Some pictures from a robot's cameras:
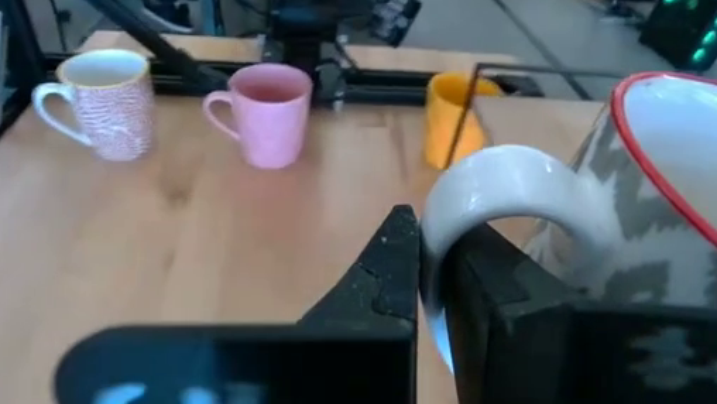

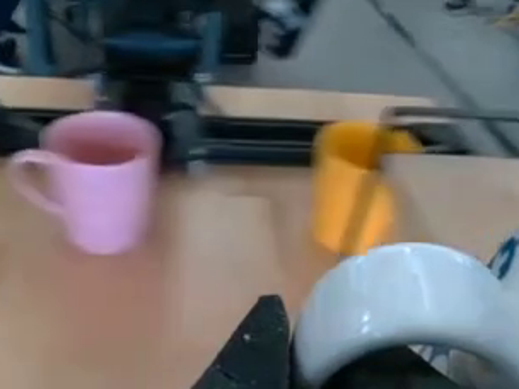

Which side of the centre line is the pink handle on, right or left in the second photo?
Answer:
left
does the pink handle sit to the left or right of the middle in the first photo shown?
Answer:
left
